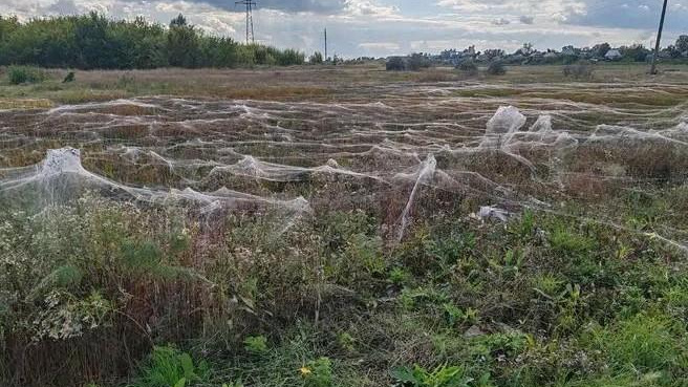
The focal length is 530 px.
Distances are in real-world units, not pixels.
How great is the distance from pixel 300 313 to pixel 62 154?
270 cm

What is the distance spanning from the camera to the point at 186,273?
320cm

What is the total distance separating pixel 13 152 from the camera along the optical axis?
25.4ft

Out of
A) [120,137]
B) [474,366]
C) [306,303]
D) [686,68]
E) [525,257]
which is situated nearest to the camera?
[474,366]

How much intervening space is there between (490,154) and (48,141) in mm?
7001

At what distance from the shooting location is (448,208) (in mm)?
5559

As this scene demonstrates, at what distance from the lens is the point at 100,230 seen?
317 centimetres

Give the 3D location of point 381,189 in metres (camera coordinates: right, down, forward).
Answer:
(0.42, -0.05, 5.96)

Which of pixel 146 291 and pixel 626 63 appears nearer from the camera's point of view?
pixel 146 291

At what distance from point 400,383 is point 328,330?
0.65 m

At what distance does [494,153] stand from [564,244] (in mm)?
3181

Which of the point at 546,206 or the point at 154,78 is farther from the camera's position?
the point at 154,78

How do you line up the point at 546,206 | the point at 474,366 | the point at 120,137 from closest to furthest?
1. the point at 474,366
2. the point at 546,206
3. the point at 120,137

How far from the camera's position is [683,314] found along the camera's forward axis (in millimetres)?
3512

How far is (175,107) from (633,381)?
1282 centimetres

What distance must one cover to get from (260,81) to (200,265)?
23.6 metres

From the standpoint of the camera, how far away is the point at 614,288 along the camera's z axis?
391 cm

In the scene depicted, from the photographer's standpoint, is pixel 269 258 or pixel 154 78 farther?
pixel 154 78

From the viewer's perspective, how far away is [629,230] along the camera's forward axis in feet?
15.8

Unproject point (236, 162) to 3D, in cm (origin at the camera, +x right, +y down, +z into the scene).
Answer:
(-154, -45, 759)

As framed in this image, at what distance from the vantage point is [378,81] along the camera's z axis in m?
26.0

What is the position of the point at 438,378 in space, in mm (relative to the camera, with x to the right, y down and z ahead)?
(499, 970, 2783)

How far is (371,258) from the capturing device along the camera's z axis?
4.12 m
